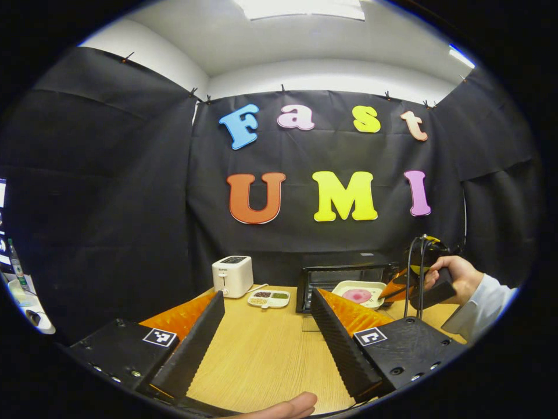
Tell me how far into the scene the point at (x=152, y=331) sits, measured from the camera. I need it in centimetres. Close to 6 centimetres.
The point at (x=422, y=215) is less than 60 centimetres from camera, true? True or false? false
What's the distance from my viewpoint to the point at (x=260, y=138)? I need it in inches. Looks like 38 inches.
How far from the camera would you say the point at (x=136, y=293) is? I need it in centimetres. Roughly 56 centimetres from the viewpoint.
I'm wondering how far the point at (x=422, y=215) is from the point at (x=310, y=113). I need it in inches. Straight line: 36 inches.
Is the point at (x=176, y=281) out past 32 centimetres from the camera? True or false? true
